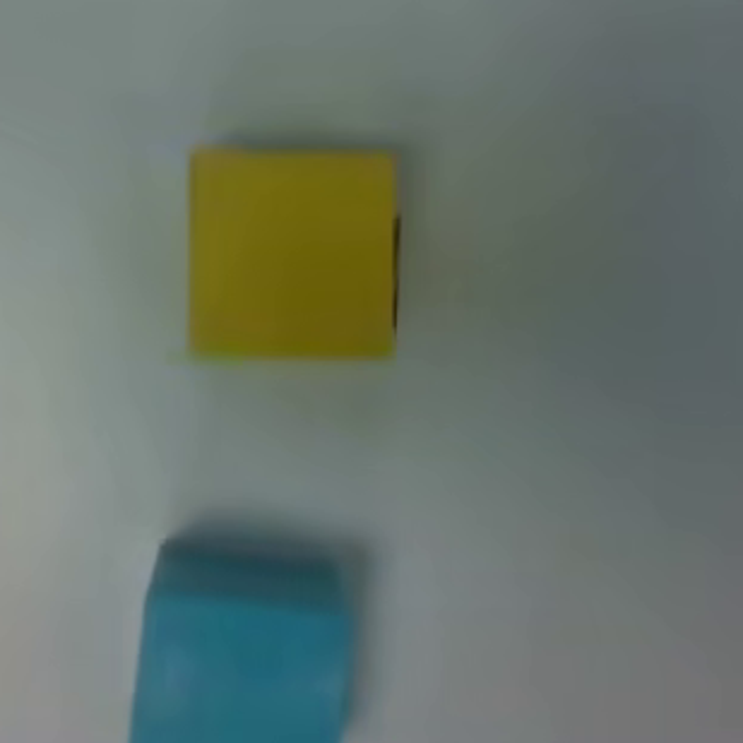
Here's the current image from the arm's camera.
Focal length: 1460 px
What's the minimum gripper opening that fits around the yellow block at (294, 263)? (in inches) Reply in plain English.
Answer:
Width-wise, the yellow block at (294, 263) comes in at 1.5 inches.
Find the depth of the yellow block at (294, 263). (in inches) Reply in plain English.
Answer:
The photo places the yellow block at (294, 263) at a depth of 11.0 inches.
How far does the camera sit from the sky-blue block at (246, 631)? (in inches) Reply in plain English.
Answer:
The estimated depth of the sky-blue block at (246, 631) from the camera is 11.0 inches.
